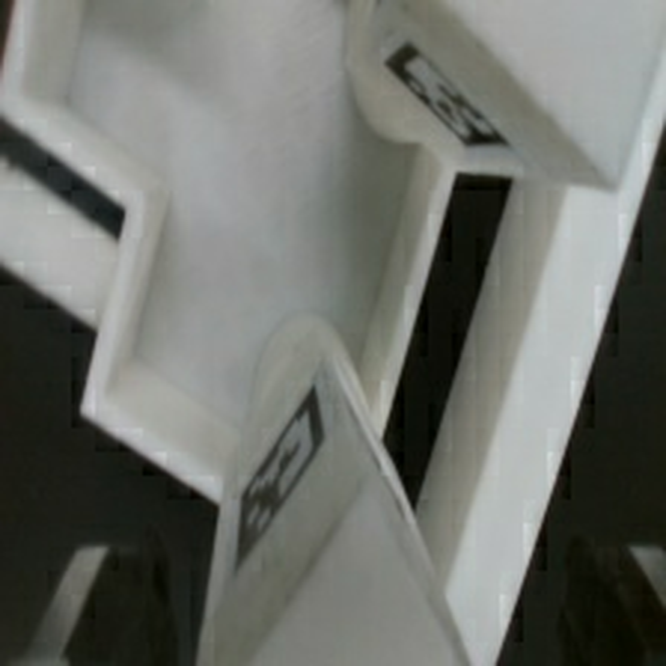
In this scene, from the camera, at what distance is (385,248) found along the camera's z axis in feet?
0.483

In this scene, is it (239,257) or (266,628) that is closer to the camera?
(266,628)

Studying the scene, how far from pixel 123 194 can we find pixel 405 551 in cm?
8.6

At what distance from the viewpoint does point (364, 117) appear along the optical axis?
142mm

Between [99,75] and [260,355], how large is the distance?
0.063m

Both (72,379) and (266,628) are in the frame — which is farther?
(72,379)

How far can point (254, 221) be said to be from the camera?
142 millimetres

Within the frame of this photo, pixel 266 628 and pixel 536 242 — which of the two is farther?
pixel 536 242

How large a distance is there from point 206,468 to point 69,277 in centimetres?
4.5

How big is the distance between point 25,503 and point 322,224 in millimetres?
103

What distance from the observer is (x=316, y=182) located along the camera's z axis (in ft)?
0.468

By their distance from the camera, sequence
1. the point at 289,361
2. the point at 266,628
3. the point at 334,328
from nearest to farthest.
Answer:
the point at 266,628
the point at 289,361
the point at 334,328

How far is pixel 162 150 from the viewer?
0.448 ft

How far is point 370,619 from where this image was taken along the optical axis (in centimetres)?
6.0

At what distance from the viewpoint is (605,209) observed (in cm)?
12.6

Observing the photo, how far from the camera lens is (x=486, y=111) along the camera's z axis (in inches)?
2.91

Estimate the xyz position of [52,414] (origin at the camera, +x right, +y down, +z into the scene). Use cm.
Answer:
(-8.6, 1.5, 14.2)

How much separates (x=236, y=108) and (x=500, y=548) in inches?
4.10

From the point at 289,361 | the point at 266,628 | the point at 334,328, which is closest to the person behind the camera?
the point at 266,628

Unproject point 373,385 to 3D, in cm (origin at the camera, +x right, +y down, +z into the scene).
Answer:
(1.0, 0.9, 13.1)

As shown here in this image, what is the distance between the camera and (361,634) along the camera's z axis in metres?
0.060

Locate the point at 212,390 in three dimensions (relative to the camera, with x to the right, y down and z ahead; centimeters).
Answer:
(-3.9, 1.1, 14.6)

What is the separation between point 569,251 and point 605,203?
0.011 m
